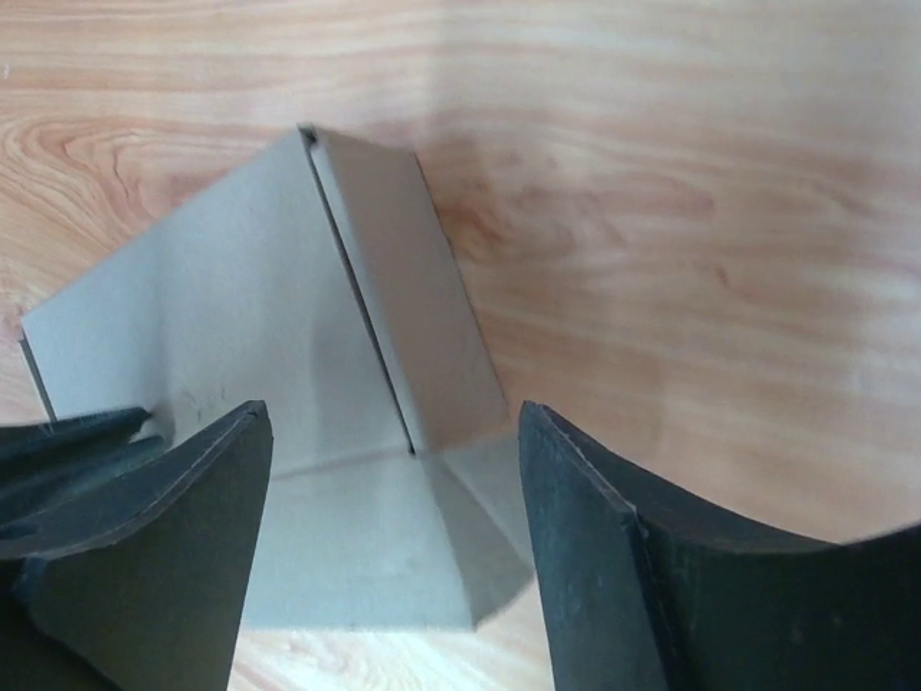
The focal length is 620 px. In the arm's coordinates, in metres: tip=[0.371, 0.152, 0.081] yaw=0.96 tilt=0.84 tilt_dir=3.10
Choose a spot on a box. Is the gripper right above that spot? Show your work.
Box: pixel (284, 298)
Spot straight below the gripper: (398, 403)
Gap right in the picture ≈ -0.038 m
Gap up in the picture ≈ 0.025 m
Picture right, in the arm's axes = (cos(yaw), sin(yaw)) = (cos(0.96), sin(0.96)) = (0.574, 0.819)
Picture up, in the arm's axes = (-sin(yaw), cos(yaw)) = (-0.819, 0.574)
Move = gap right × picture right + gap up × picture up = -0.038 × (0.574, 0.819) + 0.025 × (-0.819, 0.574) = (-0.042, -0.017) m
Target = tip + move = (0.371, 0.152) + (-0.042, -0.017) = (0.329, 0.135) m
Length of the move = √((-0.042)² + (-0.017)²) = 0.045 m
Lined up (within 0.02 m)? 0.045 ≥ 0.02, so no
